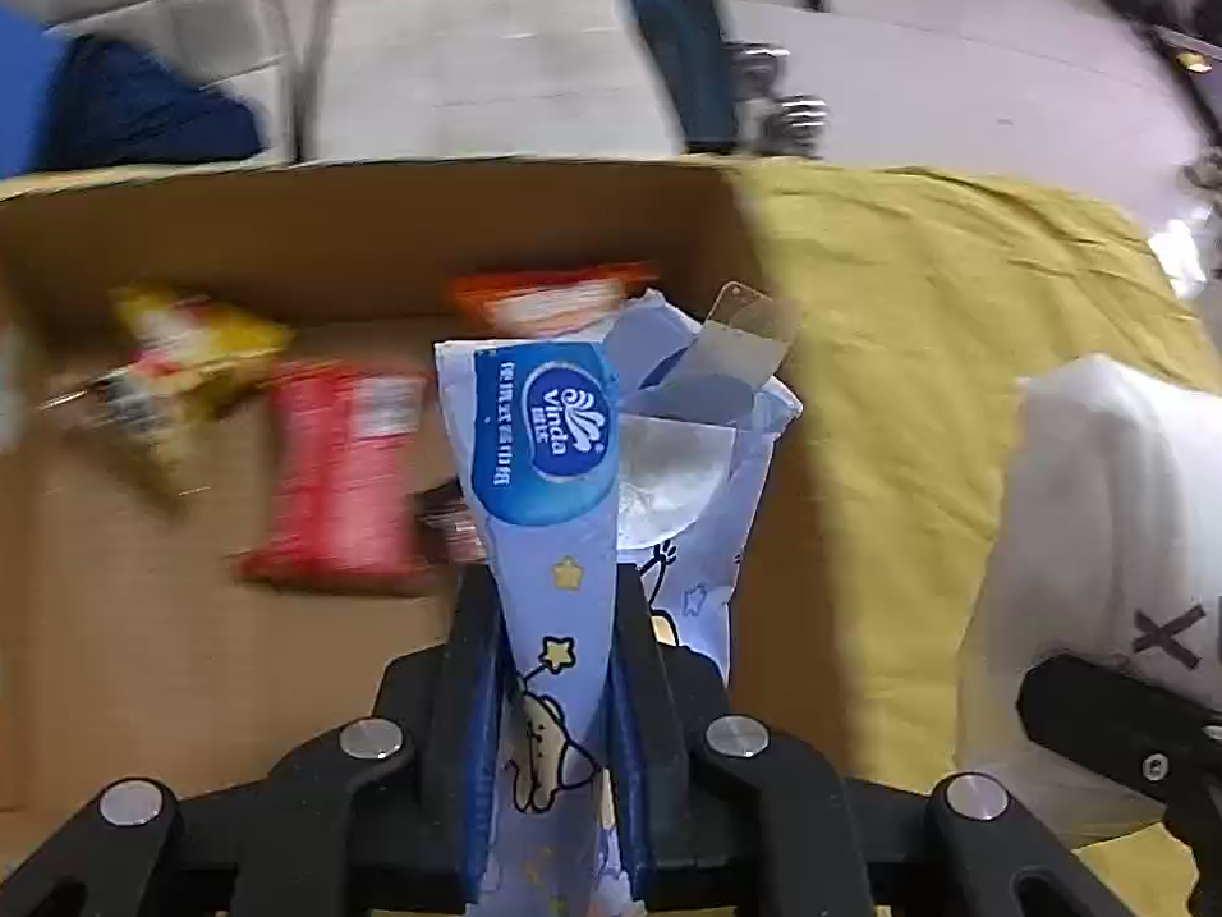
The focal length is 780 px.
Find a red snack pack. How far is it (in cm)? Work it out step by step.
Position in the image: (338, 485)
Endpoints: (331, 593), (341, 360)
Size in the image = √((341 − 331)² + (593 − 360)²) = 233 px
Real size ≈ 10.0 cm
Depth = focal length × real size ÷ size in the image = 780 × 10.0 ÷ 233 = 33.5 cm
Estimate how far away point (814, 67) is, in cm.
158.2
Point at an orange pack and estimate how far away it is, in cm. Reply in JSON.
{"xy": [543, 299], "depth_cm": 32.9}
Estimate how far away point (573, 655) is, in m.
0.098
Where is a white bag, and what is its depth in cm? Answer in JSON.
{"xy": [1163, 536], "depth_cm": 10.8}
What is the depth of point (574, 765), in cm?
10.1
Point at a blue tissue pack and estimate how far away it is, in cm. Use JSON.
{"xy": [601, 459], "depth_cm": 9.9}
